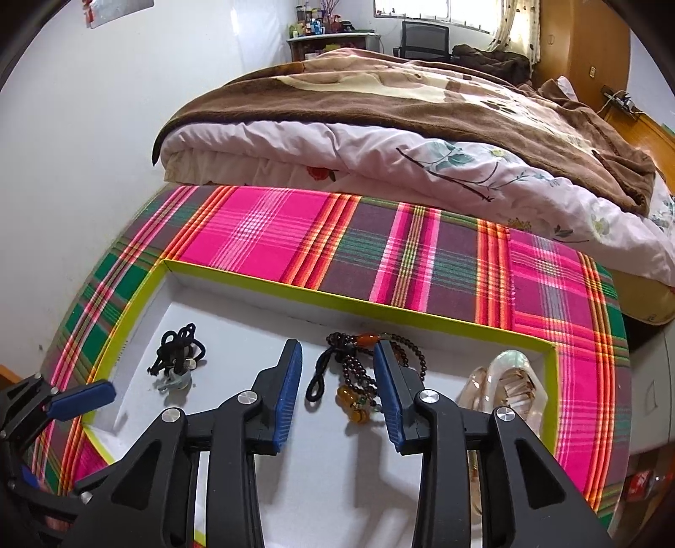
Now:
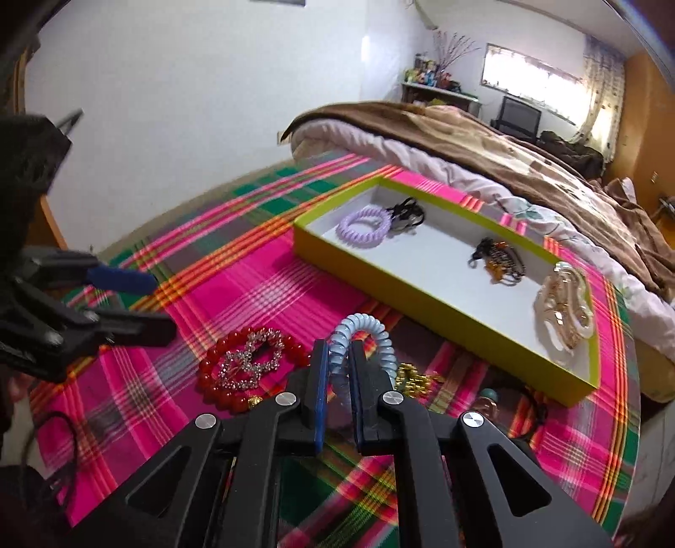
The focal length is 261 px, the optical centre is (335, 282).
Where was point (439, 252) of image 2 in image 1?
hidden
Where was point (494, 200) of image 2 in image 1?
[400, 155]
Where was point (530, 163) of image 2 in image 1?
[446, 85]
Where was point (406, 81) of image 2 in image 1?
[291, 37]
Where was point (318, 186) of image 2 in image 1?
[127, 284]
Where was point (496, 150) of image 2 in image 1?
[399, 82]
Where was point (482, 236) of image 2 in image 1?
[333, 322]
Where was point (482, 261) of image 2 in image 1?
[335, 382]
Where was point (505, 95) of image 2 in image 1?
[404, 20]
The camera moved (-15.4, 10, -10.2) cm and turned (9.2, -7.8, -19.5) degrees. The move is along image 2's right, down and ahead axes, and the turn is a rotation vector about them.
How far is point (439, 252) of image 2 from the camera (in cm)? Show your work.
Match in image 1: hidden, so can't triangulate
Depth ≈ 24.1 cm
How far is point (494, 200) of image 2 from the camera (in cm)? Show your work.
Match in image 1: (400, 155)
Lens distortion: too large to triangulate
Depth ≈ 52.3 cm
